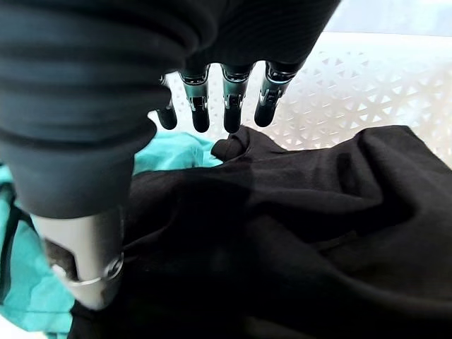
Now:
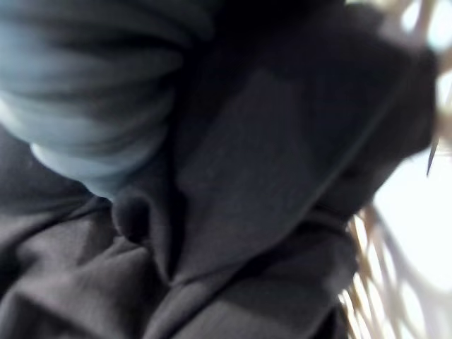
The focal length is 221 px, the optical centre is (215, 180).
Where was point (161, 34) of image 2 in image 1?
on the gripper
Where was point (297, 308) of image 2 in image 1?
out of view
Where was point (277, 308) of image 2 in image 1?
out of view
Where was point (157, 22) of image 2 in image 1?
on the gripper
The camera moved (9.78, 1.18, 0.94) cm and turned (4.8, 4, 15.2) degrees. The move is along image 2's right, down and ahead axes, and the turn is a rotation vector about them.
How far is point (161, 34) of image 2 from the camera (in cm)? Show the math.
Same point in image 1: it moves with the camera, so can't triangulate
Estimated depth ≈ 5.2 cm
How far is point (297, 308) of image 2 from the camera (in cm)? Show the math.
Same point in image 1: out of view, so can't triangulate
Estimated depth ≈ 7.5 cm
